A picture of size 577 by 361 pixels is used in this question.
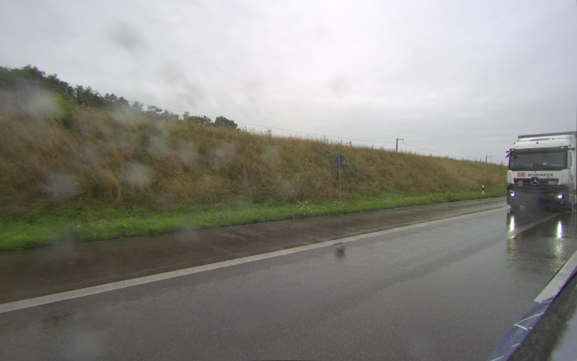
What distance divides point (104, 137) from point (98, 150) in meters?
1.09

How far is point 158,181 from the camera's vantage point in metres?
12.1

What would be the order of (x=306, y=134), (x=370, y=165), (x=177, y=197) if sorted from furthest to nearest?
(x=370, y=165), (x=306, y=134), (x=177, y=197)

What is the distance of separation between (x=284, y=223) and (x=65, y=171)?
24.6 feet

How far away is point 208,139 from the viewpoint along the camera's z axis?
15.8 metres

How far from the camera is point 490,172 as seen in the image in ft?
143

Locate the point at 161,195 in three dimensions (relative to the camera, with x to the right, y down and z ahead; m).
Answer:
(-4.85, 0.69, 11.72)

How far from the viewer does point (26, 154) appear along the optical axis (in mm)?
9788

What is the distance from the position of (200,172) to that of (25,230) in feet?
23.6

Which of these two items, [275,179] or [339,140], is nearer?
[275,179]

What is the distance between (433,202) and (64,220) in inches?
738

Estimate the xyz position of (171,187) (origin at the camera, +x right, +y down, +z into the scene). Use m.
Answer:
(-4.47, 0.39, 11.82)

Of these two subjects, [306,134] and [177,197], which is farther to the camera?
[306,134]

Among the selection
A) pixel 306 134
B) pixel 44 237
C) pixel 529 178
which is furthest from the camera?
pixel 306 134

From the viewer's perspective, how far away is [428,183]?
87.2 feet

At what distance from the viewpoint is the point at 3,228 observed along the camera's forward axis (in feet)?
24.4

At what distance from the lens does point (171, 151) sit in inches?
557

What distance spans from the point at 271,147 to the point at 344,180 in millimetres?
5271

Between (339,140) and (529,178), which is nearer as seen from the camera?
(529,178)

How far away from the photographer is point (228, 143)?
16616mm

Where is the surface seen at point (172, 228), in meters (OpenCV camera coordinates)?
(-3.11, 1.36, 8.27)

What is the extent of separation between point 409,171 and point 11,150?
26.8 m

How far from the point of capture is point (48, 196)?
30.4 feet
